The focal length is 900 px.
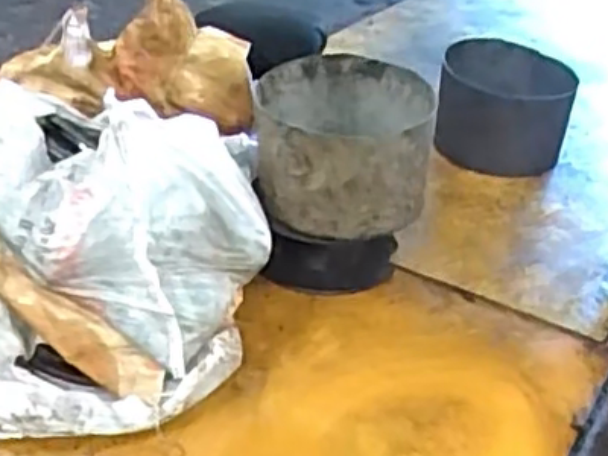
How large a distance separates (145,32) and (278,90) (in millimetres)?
215

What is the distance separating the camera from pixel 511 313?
1382 mm

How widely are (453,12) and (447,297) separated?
1.130m

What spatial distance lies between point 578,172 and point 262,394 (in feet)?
2.888

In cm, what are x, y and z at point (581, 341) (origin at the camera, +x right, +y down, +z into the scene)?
(42.2, 17.2, 133.6)

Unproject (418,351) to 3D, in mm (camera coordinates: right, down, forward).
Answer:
(169, 183, 1312)

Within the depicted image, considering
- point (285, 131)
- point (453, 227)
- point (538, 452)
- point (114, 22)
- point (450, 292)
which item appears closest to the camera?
point (538, 452)

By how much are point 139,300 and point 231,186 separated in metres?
0.237

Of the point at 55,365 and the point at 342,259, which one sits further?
the point at 342,259

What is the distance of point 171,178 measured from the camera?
123.6cm

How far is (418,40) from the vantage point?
2307 mm

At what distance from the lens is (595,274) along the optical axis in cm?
146.0

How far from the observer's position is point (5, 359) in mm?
1133

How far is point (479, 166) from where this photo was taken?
1.746 m

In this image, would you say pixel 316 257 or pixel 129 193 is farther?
pixel 316 257

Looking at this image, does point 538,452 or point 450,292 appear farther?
point 450,292

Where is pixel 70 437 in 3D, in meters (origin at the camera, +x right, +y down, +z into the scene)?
(-0.287, 0.258, 1.119)

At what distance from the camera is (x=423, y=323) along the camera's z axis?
4.504 ft

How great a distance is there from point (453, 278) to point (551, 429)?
37.2 cm

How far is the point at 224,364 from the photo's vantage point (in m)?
1.226

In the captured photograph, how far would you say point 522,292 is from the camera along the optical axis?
1436 mm

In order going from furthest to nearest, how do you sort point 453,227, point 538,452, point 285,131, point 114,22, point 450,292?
point 114,22
point 453,227
point 450,292
point 285,131
point 538,452

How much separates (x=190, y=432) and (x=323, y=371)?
220 millimetres
